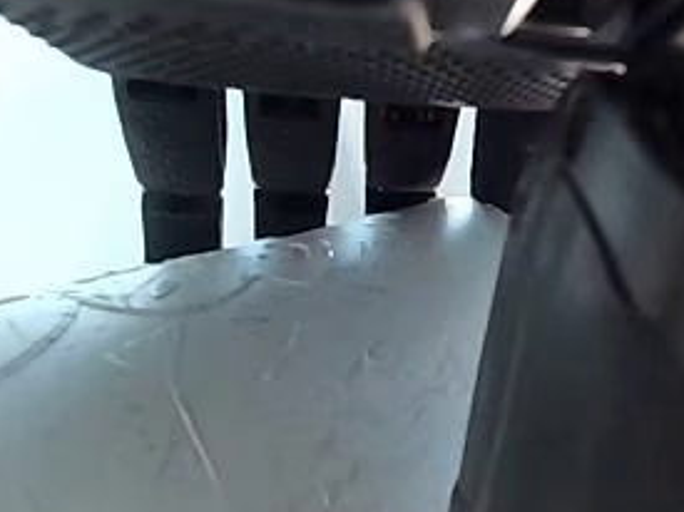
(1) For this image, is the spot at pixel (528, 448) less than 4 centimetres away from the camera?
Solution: no
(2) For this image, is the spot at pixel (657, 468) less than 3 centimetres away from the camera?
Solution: no
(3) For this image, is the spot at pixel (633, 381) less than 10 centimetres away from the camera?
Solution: yes
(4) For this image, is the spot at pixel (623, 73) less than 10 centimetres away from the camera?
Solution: yes
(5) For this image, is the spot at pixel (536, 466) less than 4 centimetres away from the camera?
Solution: no
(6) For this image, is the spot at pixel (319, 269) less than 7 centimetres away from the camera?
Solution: no
